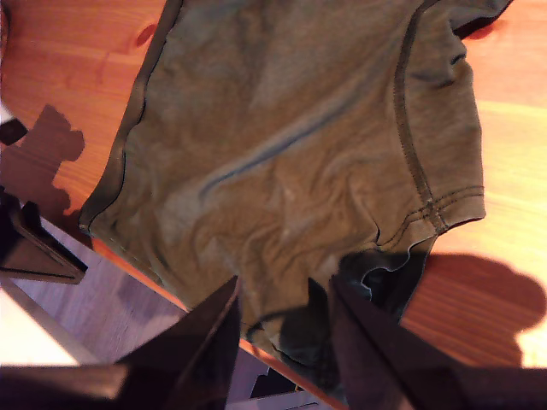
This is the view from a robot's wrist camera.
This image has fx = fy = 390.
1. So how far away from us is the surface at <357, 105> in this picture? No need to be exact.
9in
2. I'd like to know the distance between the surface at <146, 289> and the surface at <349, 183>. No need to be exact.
50in
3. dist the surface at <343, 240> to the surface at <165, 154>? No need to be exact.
7in
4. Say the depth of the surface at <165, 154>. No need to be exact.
13in
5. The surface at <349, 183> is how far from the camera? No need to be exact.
9in
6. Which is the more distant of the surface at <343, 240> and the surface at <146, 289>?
the surface at <146, 289>
